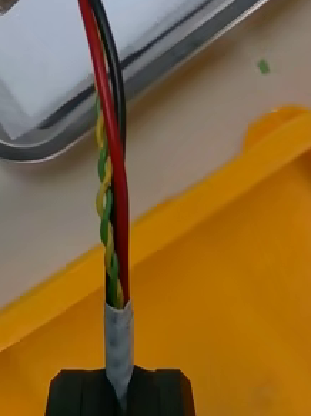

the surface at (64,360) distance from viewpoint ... 15 in
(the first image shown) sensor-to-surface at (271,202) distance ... 13 in
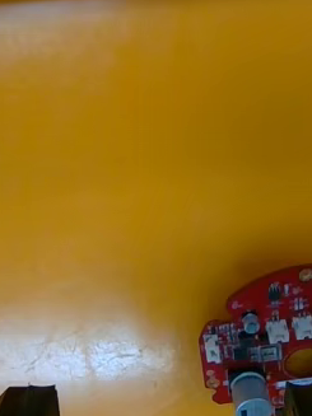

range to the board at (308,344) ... 9 in
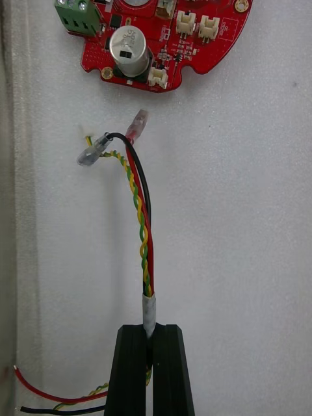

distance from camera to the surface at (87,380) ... 6 in
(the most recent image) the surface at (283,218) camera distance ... 6 in
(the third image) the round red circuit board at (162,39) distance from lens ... 5 in
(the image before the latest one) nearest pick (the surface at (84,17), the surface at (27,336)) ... The surface at (84,17)
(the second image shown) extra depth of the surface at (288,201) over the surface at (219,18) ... 1 in
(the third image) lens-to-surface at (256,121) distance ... 5 in
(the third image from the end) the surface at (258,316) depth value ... 14 in
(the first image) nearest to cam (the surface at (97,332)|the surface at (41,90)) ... The surface at (41,90)
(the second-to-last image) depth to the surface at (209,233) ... 8 in
